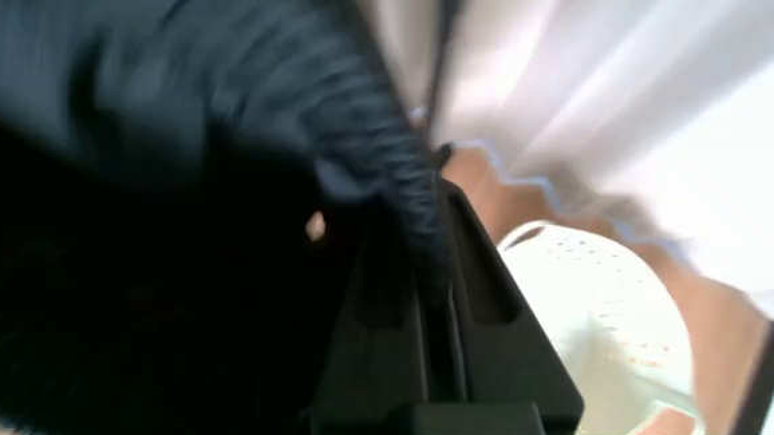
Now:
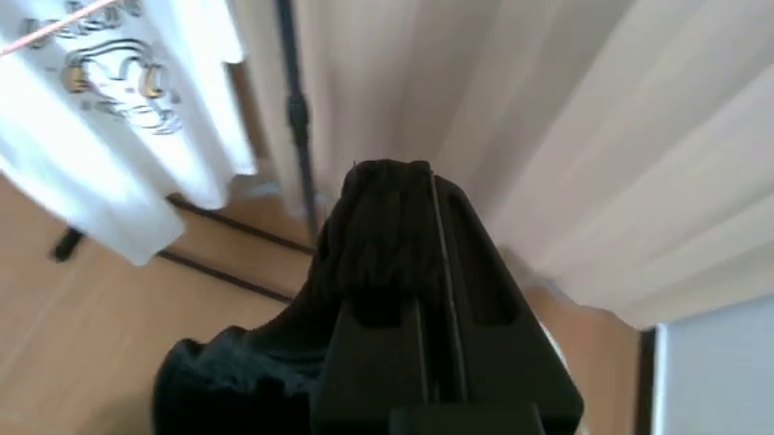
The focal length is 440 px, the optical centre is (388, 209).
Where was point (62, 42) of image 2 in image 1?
out of view
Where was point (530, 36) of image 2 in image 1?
out of view
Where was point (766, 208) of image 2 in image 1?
out of view
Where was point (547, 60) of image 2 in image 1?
out of view
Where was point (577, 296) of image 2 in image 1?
[704, 266]
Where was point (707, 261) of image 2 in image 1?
out of view
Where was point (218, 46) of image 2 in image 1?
out of view
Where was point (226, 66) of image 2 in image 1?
out of view
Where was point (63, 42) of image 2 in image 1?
out of view
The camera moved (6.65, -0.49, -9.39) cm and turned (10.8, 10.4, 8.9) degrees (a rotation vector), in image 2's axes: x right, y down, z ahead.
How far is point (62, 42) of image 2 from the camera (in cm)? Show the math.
In image 1: out of view, so can't triangulate
Estimated depth ≈ 58.1 cm
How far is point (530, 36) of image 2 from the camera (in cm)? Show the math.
In image 1: out of view, so can't triangulate
Estimated depth ≈ 61.6 cm
